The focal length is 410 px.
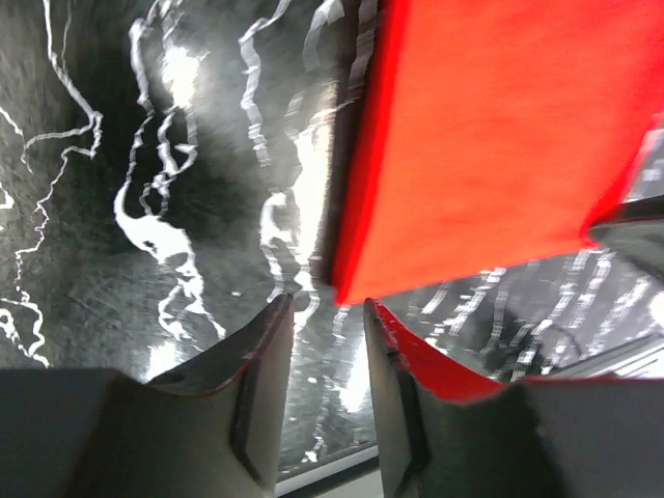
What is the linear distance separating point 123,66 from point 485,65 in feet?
0.465

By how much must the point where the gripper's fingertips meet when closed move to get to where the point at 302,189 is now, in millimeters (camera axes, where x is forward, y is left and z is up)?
(24, 11, 46)

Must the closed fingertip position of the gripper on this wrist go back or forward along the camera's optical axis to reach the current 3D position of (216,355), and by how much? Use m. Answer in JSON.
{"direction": "back", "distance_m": 0.062}

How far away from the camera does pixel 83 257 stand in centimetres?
13.9

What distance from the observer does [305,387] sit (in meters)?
0.237

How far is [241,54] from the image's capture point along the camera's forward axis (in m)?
0.135

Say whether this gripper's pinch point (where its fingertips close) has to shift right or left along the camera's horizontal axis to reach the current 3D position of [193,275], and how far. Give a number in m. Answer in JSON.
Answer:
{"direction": "left", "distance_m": 0.055}

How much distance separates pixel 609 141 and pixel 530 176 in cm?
7.1

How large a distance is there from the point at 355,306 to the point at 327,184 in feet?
0.257

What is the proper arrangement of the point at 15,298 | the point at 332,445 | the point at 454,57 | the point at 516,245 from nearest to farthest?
1. the point at 15,298
2. the point at 454,57
3. the point at 516,245
4. the point at 332,445

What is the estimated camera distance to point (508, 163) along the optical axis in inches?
8.48

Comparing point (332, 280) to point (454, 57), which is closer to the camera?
point (454, 57)

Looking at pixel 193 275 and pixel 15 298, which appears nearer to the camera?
pixel 15 298

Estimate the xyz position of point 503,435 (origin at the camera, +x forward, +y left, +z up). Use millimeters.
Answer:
(33, -14, -15)

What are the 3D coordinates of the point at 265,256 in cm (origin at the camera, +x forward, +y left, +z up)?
(17.9, 3.0, -0.2)

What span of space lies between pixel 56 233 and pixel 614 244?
33.5cm

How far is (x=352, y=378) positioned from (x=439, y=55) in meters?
0.189

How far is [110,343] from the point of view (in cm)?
16.0

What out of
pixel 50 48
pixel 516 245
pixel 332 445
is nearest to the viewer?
pixel 50 48

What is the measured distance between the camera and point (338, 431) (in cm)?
27.9

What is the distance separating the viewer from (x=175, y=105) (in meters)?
0.132

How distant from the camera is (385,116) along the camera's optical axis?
16.0 cm

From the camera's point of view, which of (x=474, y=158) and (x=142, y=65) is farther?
(x=474, y=158)

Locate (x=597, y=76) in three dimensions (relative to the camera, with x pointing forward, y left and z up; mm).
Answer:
(218, -144, 96)

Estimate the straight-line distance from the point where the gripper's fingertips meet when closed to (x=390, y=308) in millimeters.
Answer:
102

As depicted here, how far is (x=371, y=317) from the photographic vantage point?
4.73 inches

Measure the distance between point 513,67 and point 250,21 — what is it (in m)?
0.121
